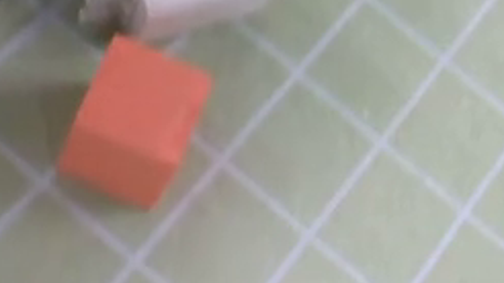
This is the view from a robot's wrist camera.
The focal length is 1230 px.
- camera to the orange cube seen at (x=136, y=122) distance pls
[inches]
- approx. 15.4 in
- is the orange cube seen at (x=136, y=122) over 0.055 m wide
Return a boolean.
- false
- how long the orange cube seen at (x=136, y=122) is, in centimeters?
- approx. 5.1 cm
